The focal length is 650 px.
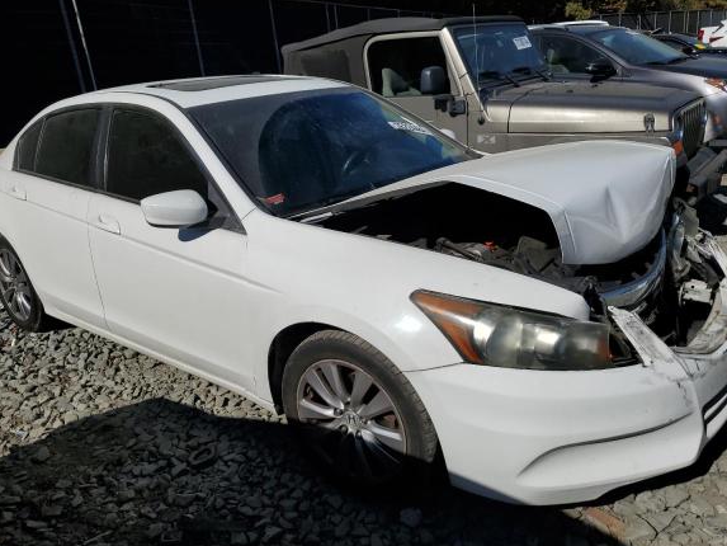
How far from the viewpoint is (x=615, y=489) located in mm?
2257

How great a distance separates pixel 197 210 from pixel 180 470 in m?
1.18

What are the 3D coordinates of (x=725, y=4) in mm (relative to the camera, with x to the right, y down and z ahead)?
(24166, -17936, 43602)

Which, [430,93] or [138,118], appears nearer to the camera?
[138,118]

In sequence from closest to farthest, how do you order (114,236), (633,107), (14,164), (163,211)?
(163,211) → (114,236) → (14,164) → (633,107)

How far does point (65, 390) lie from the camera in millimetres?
3755

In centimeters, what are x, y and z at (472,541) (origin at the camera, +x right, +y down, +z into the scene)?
(41, 100, 243)

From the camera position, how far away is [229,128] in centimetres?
312

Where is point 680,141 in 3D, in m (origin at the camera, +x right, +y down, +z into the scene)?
(2.42, -1.00, 4.97)

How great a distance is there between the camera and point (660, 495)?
256cm

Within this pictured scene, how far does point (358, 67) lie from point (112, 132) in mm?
3235

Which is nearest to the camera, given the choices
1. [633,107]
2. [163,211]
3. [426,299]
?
[426,299]

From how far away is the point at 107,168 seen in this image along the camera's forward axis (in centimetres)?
345

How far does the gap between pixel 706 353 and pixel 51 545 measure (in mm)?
2598

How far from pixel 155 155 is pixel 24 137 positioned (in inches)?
59.2

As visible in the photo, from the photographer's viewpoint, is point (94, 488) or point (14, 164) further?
point (14, 164)

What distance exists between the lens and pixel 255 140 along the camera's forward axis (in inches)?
123

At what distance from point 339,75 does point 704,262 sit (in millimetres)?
4143

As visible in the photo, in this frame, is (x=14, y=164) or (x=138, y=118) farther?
(x=14, y=164)

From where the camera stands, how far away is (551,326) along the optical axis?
7.03 feet

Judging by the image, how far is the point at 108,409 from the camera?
352 centimetres

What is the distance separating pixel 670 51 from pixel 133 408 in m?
8.18

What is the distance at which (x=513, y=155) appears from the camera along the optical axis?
131 inches
